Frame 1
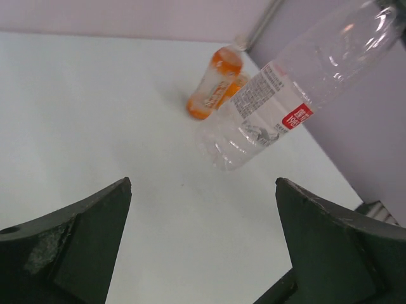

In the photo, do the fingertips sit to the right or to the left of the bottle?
left
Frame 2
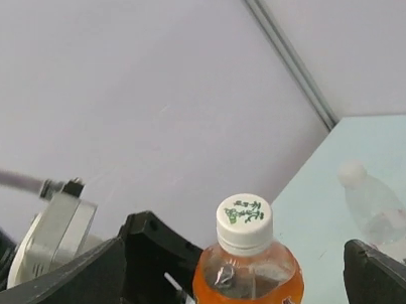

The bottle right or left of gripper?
right
